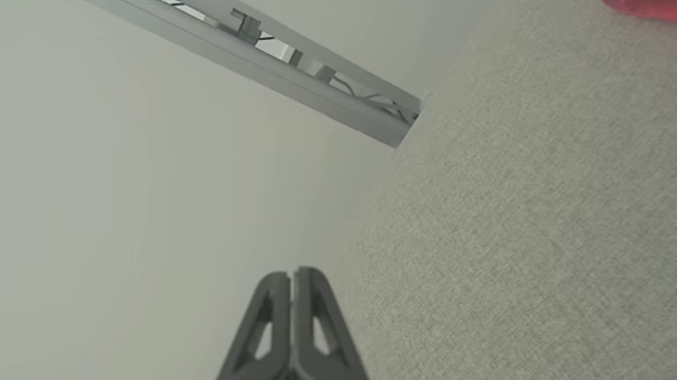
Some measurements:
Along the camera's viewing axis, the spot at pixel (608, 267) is 18.6 centimetres out.
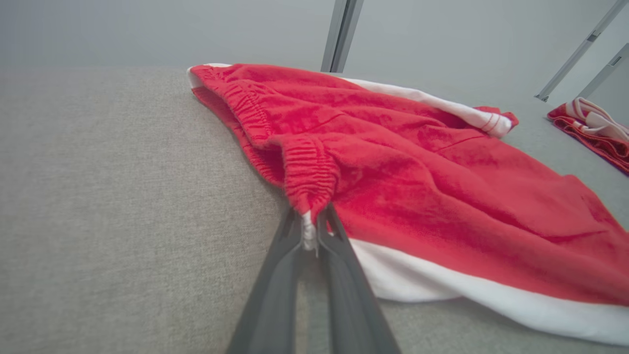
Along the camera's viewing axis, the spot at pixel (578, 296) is 12.0 centimetres out.
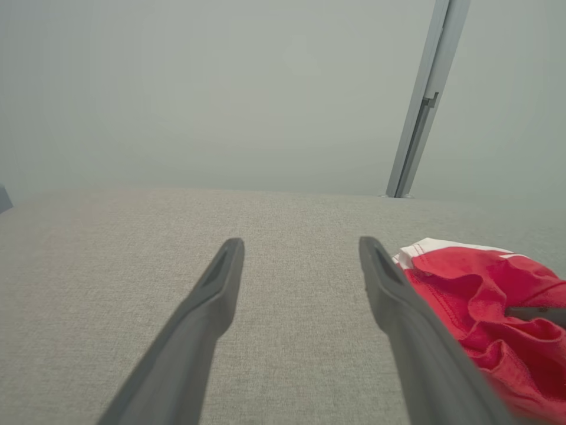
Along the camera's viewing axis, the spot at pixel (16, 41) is 56.3 centimetres out.
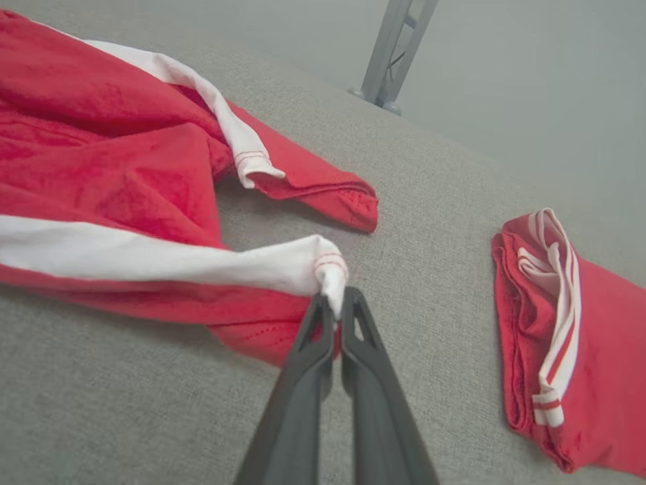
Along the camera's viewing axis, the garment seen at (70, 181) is 17.4 centimetres out.
